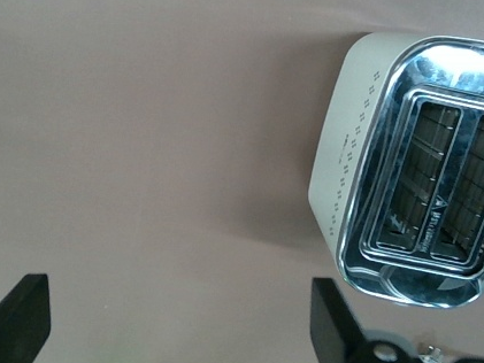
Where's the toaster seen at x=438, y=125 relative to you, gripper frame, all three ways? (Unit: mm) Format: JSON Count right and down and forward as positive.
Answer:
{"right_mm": 215, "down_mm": -32, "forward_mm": 236}
